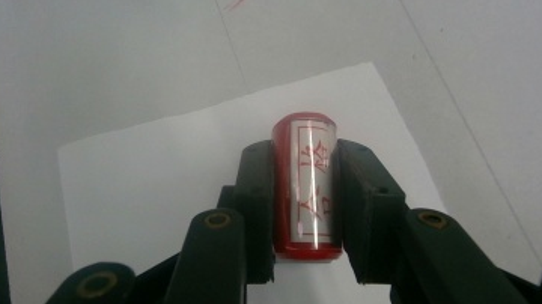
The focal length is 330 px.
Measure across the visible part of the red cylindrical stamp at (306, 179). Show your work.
Actual size ≈ 4.1 cm
Endpoints: (305, 113), (308, 259)
Size in the image = √((308 − 305)² + (259 − 113)²) = 146 px
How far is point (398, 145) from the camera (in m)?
0.14
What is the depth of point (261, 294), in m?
0.12
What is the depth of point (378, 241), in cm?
7.4
